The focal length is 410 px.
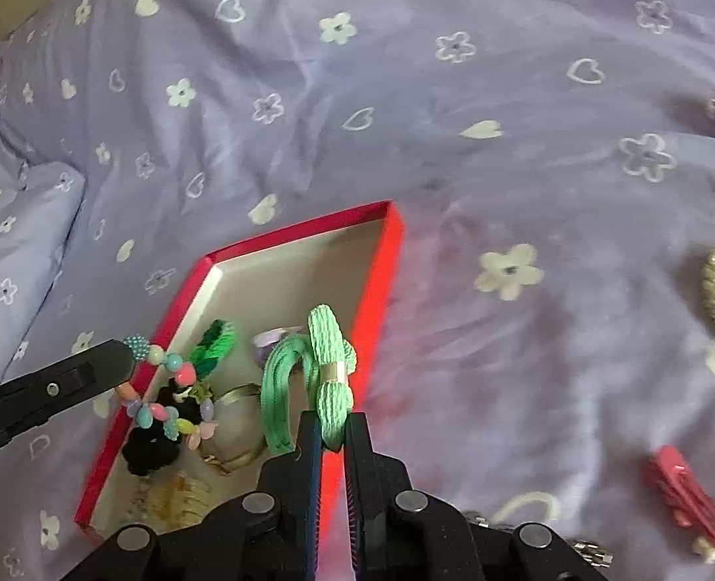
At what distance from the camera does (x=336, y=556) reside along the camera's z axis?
0.162m

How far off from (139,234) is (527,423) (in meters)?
0.544

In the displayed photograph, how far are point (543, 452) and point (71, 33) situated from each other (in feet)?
2.583

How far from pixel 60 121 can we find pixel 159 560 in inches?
32.07

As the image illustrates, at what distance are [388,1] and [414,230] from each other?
1.024 feet

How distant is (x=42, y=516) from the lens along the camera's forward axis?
24.9 cm

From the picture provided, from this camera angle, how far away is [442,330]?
0.232 m

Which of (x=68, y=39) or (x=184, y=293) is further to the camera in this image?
(x=68, y=39)

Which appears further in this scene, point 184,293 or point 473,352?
point 184,293

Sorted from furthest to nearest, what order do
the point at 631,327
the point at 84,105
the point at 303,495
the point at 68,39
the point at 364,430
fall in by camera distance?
the point at 84,105
the point at 68,39
the point at 631,327
the point at 364,430
the point at 303,495

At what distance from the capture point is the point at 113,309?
1.432ft

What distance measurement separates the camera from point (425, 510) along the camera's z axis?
7.4 centimetres

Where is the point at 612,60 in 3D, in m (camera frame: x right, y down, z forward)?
(0.258, -0.233, 0.298)

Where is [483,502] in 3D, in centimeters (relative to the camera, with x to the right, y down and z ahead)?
(5.8, 9.3, 15.8)

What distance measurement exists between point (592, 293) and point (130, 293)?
0.471 metres

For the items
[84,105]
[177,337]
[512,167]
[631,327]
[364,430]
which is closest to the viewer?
[364,430]

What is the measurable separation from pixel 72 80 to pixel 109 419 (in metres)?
0.576

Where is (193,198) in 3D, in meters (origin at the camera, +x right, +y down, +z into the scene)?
(-0.214, -0.124, 0.495)

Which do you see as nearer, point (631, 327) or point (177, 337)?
point (631, 327)

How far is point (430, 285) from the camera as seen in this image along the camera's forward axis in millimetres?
258

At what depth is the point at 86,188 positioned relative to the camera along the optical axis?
656 millimetres

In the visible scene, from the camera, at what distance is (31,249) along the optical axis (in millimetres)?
551

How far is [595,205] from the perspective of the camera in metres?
0.229
